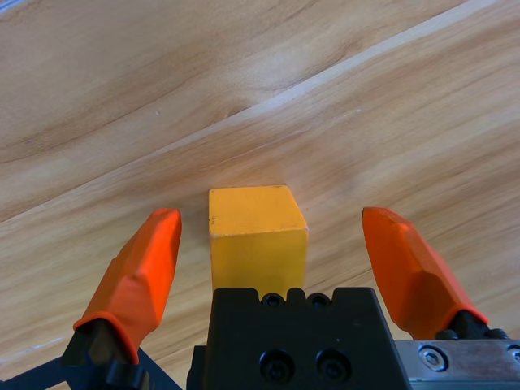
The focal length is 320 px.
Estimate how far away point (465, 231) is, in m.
0.192
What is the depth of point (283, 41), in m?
0.127
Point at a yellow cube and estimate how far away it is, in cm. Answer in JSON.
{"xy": [257, 223], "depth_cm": 12.5}
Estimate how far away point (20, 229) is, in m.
0.148
